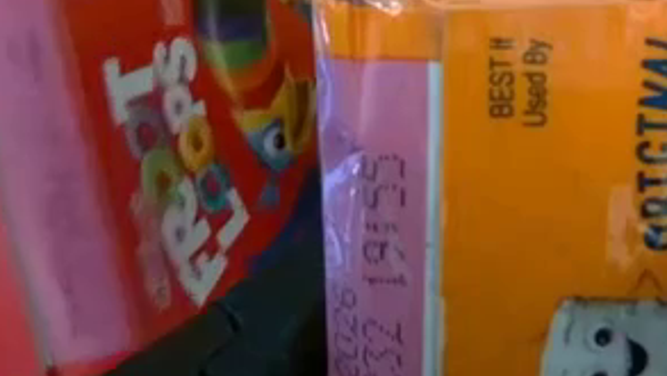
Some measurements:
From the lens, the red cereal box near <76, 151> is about 109 mm away.
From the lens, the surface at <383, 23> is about 60 mm away.
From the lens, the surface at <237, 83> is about 147 mm away.
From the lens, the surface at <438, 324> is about 64 mm away.
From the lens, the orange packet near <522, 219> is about 60 mm away.
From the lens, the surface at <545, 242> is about 60 mm away.
